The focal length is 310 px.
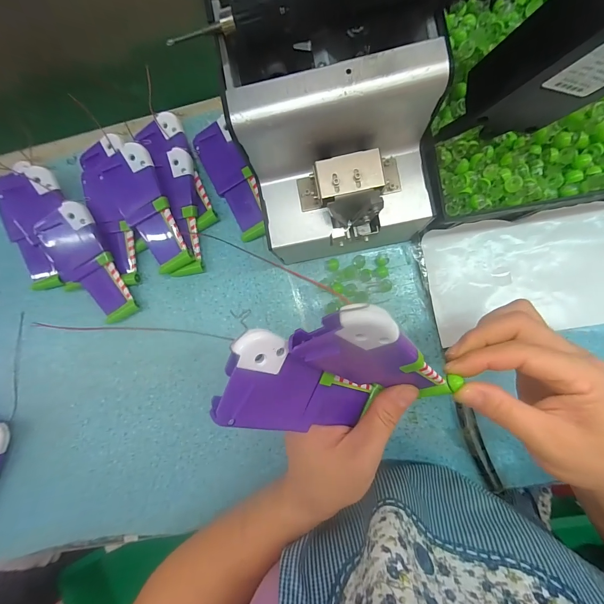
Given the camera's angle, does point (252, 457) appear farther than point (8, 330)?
No

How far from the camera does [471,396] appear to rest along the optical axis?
0.193 metres

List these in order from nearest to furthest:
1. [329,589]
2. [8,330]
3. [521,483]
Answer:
[329,589] < [521,483] < [8,330]

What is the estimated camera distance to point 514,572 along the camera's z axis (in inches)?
7.70

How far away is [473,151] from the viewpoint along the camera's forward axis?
256 mm

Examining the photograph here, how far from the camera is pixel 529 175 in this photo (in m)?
0.249

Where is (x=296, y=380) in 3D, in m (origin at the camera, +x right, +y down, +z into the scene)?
(-0.003, 0.043, 0.173)

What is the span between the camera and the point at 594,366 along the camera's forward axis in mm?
176

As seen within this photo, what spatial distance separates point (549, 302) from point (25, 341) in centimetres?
54.1

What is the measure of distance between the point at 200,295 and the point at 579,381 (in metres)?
0.303

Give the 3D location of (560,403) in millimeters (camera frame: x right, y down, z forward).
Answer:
(152, 60, 184)

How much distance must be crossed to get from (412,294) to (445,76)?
7.07 inches

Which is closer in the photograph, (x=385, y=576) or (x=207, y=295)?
(x=385, y=576)

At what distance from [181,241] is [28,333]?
0.208 meters

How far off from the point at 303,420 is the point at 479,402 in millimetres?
109

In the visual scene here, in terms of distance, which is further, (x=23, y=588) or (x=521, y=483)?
(x=23, y=588)

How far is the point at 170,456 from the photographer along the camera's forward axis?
328 mm

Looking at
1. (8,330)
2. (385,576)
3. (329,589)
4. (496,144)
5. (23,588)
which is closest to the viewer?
(385,576)

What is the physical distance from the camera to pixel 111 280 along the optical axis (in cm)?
31.8

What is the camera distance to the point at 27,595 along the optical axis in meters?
0.510

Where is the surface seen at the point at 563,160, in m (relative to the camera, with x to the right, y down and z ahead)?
(0.208, -0.112, 0.247)

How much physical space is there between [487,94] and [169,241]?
0.916 feet

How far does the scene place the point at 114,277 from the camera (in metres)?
0.316
